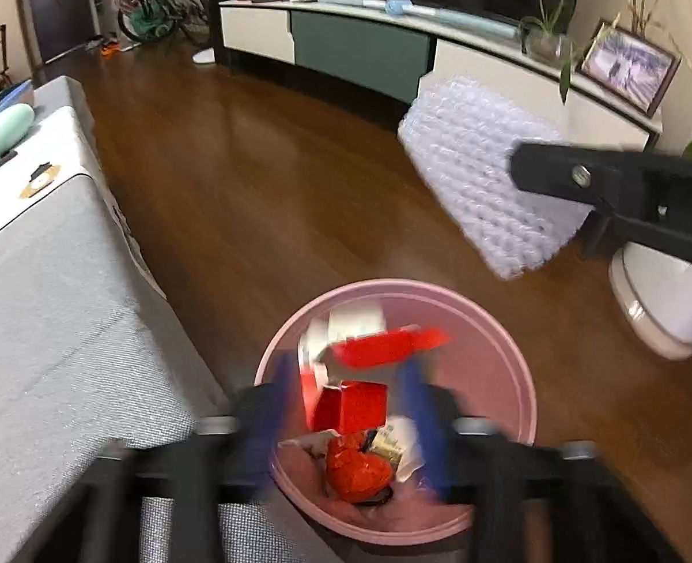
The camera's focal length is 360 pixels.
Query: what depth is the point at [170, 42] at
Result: 230.9 cm
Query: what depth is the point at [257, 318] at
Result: 66.0 cm
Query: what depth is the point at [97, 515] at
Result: 4.6 cm
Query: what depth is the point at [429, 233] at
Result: 81.6 cm
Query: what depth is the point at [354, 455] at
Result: 42.5 cm
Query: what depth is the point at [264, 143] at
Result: 107.5 cm
